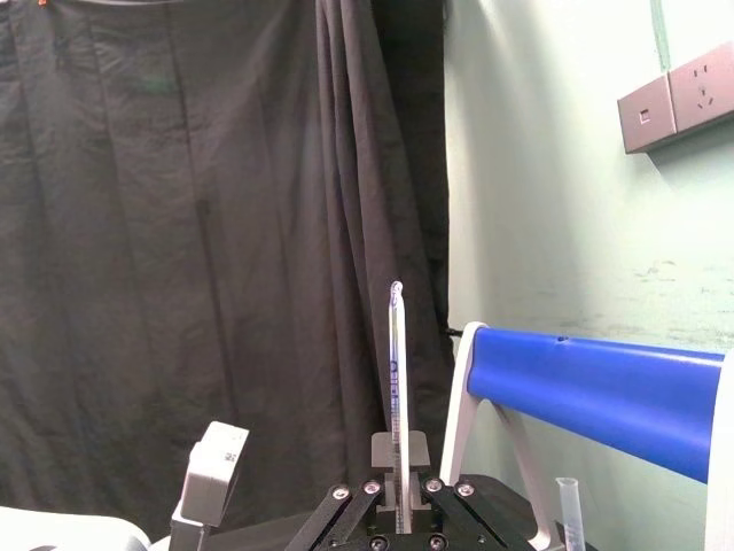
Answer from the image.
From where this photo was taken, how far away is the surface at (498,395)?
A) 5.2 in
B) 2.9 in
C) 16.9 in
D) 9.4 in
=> C) 16.9 in
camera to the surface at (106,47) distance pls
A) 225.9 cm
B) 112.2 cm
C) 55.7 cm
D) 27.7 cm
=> B) 112.2 cm
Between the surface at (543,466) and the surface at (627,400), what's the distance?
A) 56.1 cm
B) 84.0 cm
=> B) 84.0 cm
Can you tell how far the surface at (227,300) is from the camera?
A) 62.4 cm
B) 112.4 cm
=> B) 112.4 cm
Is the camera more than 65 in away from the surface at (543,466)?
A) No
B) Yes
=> A) No
